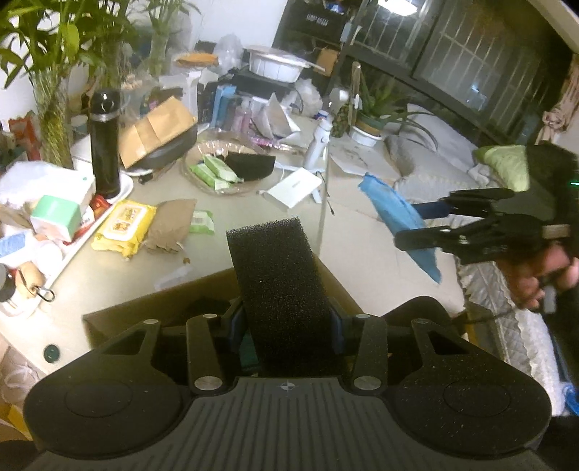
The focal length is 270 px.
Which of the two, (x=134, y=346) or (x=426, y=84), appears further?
(x=426, y=84)

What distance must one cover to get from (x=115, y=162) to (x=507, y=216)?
0.644m

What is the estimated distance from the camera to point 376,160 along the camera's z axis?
5.232ft

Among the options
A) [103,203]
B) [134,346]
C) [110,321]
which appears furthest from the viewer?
[103,203]

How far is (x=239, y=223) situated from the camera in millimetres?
581

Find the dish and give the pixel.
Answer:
(203,181)

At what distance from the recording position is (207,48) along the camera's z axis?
3.917 feet

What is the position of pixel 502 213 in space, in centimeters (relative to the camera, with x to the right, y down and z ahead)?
(19.9, -2.5, 18.8)

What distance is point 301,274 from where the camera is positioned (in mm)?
124

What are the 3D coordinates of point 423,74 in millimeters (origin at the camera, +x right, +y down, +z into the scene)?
(1160, -1414, 1742)

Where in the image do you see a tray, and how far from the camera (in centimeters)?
(125, 190), 52.5 centimeters

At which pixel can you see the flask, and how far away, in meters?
(105,145), 0.418 meters

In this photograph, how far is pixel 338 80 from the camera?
4.363 ft

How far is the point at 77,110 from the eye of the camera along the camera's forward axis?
719mm

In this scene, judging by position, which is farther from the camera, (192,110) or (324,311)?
(192,110)

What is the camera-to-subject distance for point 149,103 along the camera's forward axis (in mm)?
664

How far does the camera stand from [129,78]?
431 mm

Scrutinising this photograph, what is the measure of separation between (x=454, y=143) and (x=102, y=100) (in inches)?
85.07

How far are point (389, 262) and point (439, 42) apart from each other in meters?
1.941

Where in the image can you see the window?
(470,62)

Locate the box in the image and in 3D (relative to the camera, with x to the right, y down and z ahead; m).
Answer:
[152, 308], at (-0.127, 0.063, 0.226)

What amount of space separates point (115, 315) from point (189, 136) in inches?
22.67
